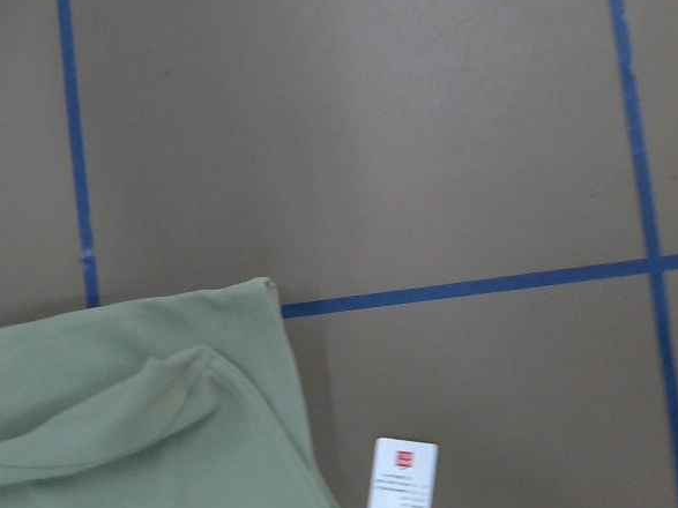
is there a small red square here
True or false? True.
Give me the range from the camera to the surface at (618, 213). Measure in millimetres. Roughly is fine. 367 millimeters.
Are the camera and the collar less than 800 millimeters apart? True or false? This photo doesn't show any collar.
From where this photo was taken, how far away is the surface at (528, 73)? Measure in millimetres. Roughly is fine. 375 millimeters.
